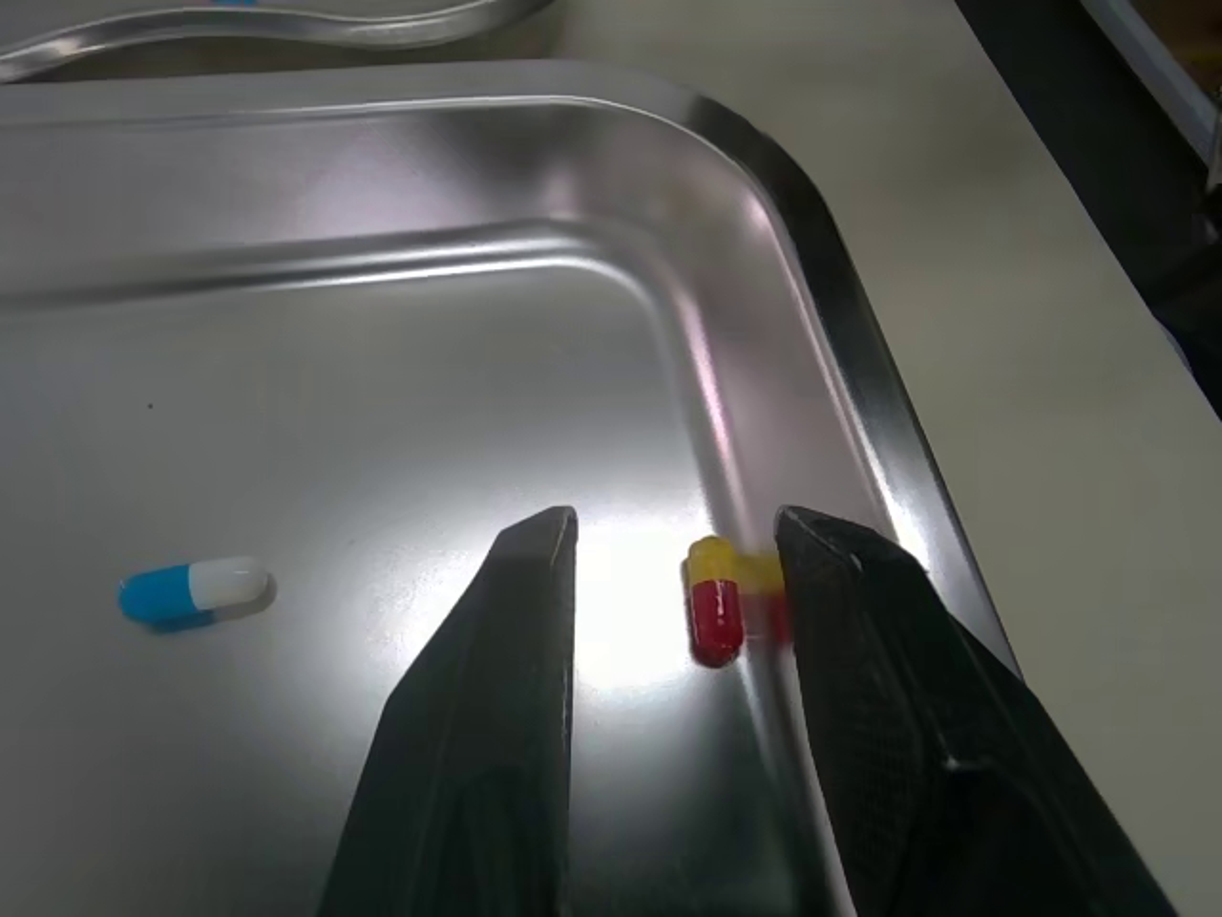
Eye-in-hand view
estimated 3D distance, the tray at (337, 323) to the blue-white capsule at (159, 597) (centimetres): 5.7
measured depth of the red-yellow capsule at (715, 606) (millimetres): 114
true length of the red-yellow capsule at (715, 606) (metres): 0.020
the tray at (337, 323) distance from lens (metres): 0.139
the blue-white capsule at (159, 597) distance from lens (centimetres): 10.6
